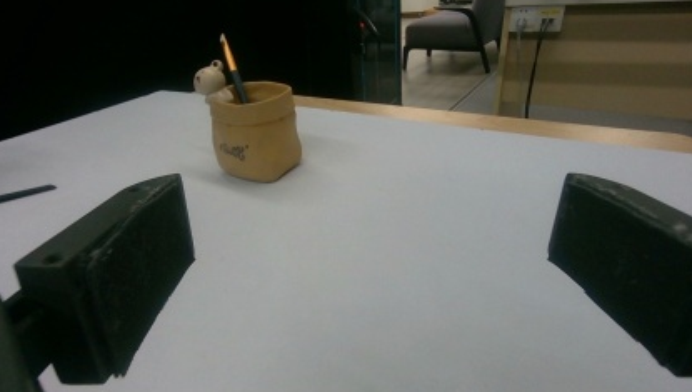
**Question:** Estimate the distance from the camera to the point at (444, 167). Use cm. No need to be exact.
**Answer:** 34 cm.

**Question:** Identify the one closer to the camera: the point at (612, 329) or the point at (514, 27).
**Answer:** The point at (612, 329).

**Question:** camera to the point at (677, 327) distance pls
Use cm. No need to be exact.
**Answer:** 6 cm.

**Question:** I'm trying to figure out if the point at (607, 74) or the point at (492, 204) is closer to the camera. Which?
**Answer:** The point at (492, 204).

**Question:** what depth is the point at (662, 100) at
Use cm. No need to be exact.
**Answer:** 121 cm.

